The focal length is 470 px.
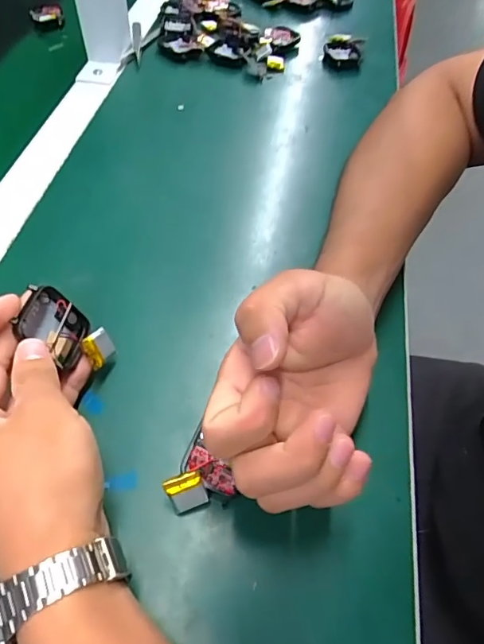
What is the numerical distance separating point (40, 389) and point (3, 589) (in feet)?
0.262

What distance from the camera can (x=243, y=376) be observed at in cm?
21.8

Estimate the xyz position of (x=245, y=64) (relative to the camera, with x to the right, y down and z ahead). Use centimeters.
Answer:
(0.4, -28.2, 51.4)

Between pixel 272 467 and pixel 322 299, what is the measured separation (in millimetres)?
81

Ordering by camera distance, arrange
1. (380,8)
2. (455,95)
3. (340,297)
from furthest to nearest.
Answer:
1. (380,8)
2. (455,95)
3. (340,297)

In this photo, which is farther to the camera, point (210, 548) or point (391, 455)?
point (391, 455)

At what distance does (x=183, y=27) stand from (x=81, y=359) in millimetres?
448

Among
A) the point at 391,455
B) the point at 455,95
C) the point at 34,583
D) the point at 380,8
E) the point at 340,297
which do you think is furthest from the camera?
the point at 380,8

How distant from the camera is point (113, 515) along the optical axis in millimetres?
251

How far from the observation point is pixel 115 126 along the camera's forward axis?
0.440 metres

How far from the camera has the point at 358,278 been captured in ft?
0.915

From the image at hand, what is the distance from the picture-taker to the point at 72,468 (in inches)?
7.84

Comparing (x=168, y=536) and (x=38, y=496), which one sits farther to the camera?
(x=168, y=536)

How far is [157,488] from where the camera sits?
10.19 inches

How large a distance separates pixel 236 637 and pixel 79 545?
0.300ft

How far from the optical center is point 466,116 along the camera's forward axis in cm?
35.4

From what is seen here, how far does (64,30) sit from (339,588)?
2.101 feet

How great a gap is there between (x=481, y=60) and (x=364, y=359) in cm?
25.4

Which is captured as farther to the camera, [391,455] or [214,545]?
[391,455]

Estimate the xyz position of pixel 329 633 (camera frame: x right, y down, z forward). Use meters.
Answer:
(0.042, 0.148, 0.223)

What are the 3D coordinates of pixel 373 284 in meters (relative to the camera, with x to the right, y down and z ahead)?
(0.079, -0.023, 0.283)

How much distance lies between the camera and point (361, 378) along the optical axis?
0.259 metres

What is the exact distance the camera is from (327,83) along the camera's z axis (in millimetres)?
514
